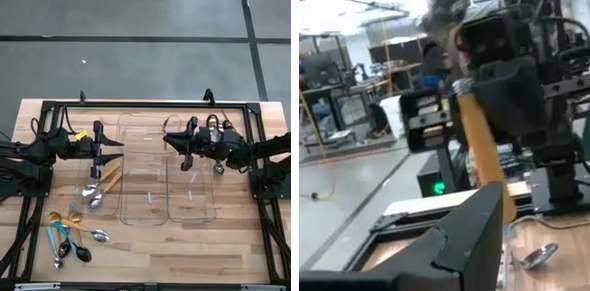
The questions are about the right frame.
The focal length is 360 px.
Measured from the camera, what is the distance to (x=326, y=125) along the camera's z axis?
5.761m

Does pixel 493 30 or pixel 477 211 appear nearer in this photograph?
pixel 477 211

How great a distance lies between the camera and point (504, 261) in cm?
55.4

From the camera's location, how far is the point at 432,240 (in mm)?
71

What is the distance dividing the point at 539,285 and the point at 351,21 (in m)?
5.497

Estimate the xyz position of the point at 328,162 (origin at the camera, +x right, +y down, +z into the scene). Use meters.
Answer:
(-1.499, 0.226, 5.246)

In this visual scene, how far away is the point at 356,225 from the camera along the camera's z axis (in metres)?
3.056

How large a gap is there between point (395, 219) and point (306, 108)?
5.141 meters

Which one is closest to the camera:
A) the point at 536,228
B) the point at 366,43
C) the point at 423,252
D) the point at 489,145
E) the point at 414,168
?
the point at 423,252

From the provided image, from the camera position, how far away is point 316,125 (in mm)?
5637

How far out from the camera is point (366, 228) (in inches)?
115.81

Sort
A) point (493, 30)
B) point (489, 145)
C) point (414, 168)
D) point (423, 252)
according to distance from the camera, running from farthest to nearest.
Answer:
1. point (414, 168)
2. point (493, 30)
3. point (489, 145)
4. point (423, 252)

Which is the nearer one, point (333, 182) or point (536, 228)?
point (536, 228)

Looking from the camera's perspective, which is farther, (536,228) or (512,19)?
(536,228)

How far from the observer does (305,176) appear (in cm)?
486.2

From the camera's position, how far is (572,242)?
54.7cm

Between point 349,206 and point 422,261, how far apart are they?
3.551 m

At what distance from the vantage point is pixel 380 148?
17.534 feet

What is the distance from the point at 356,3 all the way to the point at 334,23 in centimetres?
42.1

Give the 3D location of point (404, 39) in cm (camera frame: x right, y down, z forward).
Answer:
(-55.6, -155.1, 548.5)

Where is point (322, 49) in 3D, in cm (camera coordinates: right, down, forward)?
(-168.3, -135.5, 550.8)

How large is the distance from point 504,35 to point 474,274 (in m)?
0.280

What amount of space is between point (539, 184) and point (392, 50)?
201.14 inches
